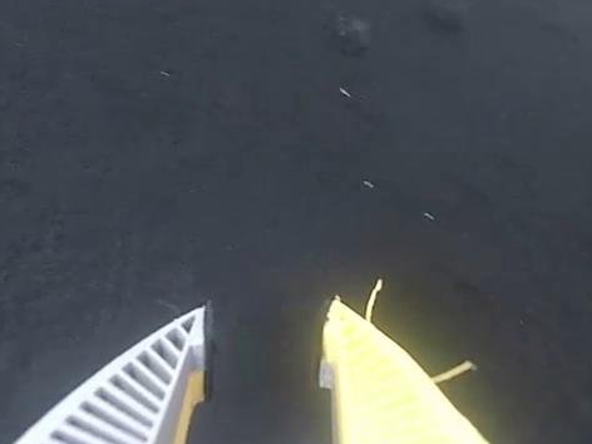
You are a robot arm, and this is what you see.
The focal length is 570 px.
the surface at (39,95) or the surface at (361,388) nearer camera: the surface at (361,388)
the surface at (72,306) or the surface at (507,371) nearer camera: the surface at (72,306)
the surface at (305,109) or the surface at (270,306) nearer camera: the surface at (270,306)
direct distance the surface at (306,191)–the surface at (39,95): 104 mm
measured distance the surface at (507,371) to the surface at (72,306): 151 mm
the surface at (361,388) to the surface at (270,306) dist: 98 mm
